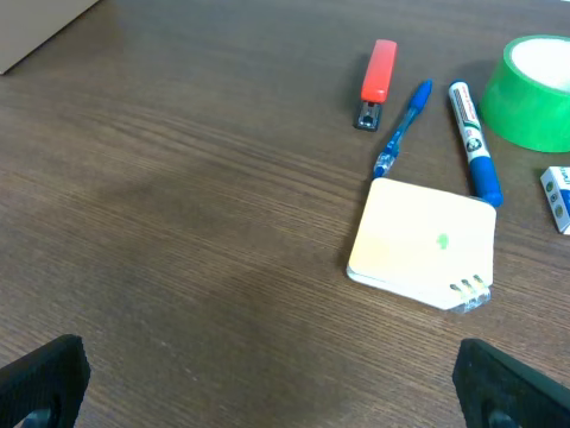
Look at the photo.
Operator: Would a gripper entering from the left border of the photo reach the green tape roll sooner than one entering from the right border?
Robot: No.
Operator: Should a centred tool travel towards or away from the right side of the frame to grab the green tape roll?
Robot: Towards.
